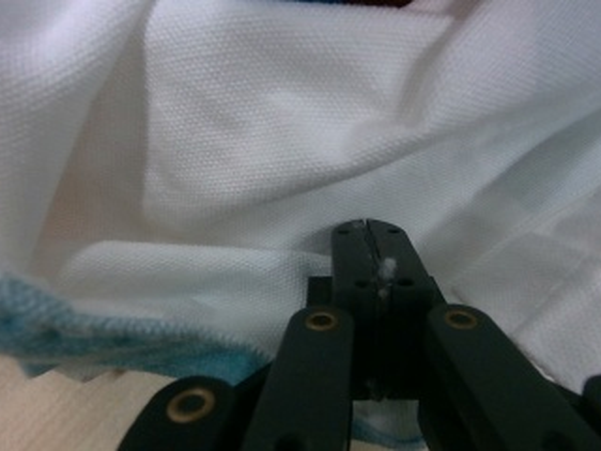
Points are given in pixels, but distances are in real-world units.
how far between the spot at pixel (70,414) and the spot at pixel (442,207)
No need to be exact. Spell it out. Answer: Eleven centimetres
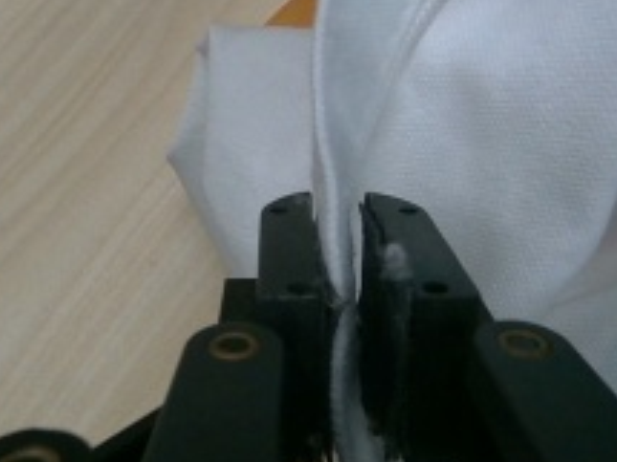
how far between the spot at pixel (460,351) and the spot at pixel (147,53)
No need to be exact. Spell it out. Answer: Nineteen centimetres
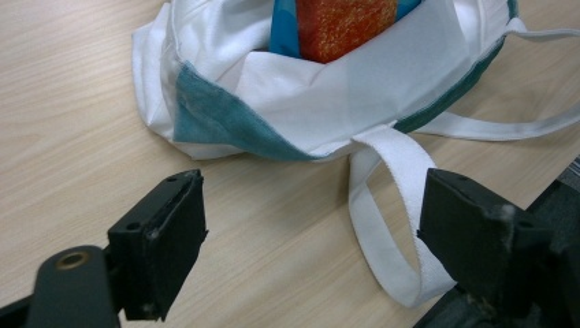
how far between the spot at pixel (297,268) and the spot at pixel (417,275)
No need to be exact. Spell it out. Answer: Seven centimetres
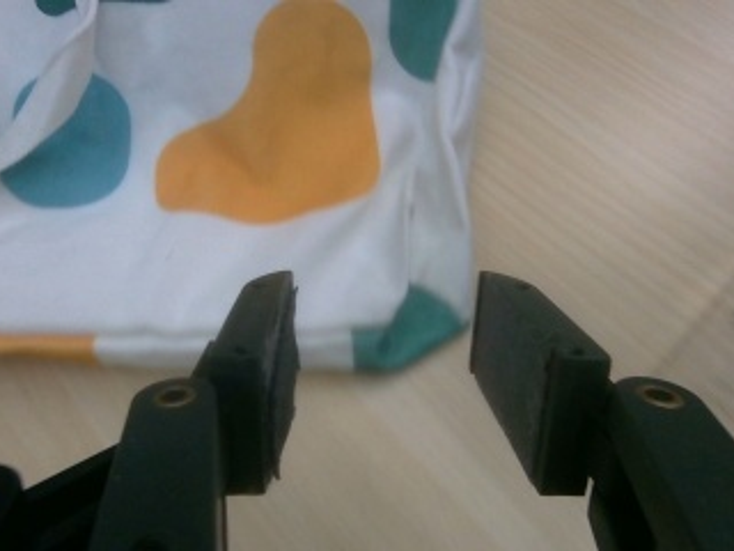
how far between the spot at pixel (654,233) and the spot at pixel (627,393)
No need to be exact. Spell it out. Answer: Nineteen centimetres
